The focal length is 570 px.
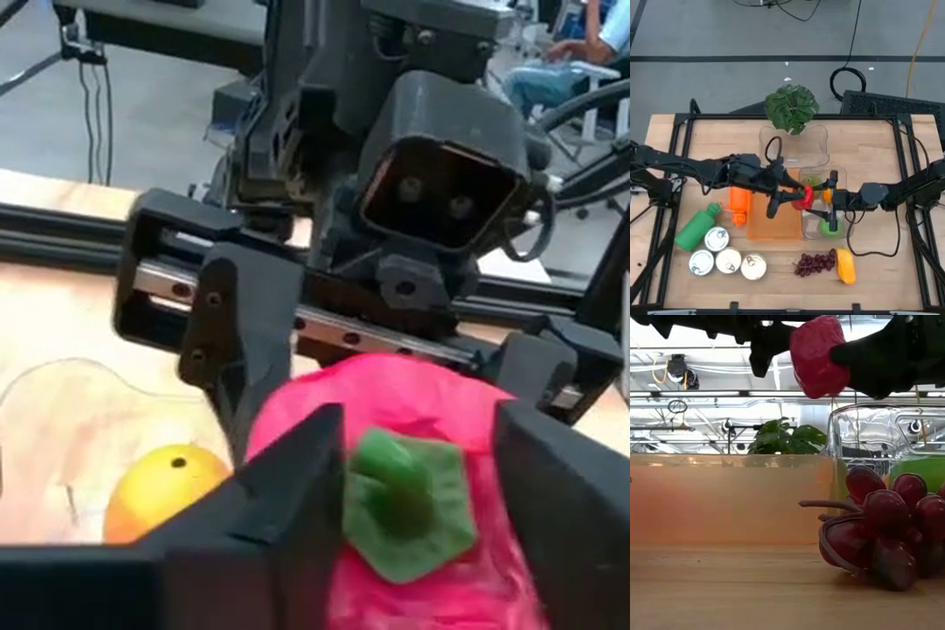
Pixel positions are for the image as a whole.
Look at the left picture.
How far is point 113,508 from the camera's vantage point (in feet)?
0.940

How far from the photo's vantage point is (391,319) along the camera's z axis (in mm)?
194

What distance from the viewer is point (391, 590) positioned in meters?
0.094

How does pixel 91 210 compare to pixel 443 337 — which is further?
pixel 91 210

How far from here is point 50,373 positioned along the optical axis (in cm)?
43.5

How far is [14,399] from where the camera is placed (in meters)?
0.411

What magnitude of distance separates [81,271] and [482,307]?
0.387m

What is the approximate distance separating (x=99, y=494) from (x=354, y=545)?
1.008ft

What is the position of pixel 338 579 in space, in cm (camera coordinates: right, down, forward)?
(0.4, 4.4, 9.3)

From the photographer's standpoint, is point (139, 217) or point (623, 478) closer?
point (623, 478)

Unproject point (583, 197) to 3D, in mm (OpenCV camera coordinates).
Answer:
(235, -103, 476)

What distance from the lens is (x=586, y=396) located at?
0.591 feet

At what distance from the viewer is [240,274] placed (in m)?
0.159

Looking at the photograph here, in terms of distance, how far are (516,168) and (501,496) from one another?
0.102m

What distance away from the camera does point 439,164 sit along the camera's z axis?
16.3 centimetres

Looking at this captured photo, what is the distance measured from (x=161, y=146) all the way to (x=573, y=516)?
114.35 inches
